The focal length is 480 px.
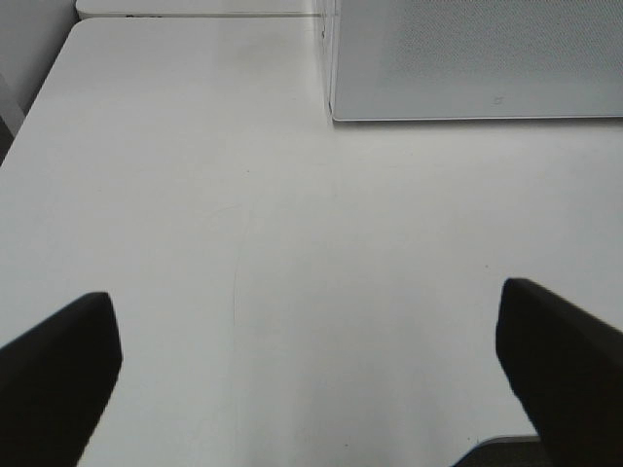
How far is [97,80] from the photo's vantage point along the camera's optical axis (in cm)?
60.5

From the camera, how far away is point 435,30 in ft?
1.509

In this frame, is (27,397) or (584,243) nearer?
(27,397)

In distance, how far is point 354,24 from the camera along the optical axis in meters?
0.447

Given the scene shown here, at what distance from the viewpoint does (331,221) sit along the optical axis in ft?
1.511

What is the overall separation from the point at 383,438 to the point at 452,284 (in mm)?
143

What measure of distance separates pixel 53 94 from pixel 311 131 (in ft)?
1.046

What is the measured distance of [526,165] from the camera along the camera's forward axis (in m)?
0.509

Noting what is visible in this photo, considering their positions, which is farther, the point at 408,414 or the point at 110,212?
the point at 110,212

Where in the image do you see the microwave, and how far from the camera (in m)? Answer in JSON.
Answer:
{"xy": [467, 58], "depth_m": 0.486}

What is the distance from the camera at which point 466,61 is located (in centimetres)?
48.8

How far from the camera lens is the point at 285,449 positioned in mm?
330

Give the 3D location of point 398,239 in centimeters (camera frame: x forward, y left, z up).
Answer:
(44.6, -8.3, -2.6)

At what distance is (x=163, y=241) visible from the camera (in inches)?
17.46

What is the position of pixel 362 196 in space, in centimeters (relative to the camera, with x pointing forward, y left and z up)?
(48.2, -5.3, 1.6)

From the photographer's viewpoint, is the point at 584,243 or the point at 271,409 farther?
the point at 584,243

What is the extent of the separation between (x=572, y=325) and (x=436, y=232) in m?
0.366

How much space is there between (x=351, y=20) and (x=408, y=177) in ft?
0.535
